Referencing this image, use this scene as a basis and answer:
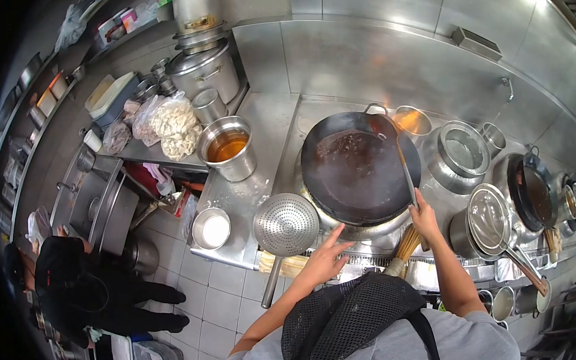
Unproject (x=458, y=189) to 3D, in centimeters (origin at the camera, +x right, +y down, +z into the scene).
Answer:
(76.8, 4.8, 72.0)

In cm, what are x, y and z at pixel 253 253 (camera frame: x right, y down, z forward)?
(-13.4, 27.5, 74.6)

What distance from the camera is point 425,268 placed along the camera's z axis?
54.9 cm

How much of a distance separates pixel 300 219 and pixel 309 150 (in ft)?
0.876

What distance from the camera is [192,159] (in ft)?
3.072

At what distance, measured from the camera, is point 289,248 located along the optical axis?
2.453 ft

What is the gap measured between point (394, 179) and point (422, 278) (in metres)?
0.376

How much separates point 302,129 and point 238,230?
1.936ft

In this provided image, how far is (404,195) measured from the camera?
62.9cm

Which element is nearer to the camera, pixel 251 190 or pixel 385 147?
pixel 385 147

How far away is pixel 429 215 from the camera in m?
0.461

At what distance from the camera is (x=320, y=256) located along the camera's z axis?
0.489 m

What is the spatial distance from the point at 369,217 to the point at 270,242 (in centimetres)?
38.2

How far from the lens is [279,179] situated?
94.3 centimetres

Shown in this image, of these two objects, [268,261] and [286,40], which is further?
[286,40]

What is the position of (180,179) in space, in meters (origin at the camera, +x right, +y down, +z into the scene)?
(-0.904, -0.004, 1.596)

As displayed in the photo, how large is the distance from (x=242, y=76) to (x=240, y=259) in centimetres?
94.1

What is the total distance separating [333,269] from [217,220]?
18.49 inches

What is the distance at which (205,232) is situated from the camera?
0.770 meters

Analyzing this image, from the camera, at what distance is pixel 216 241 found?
73.9 centimetres
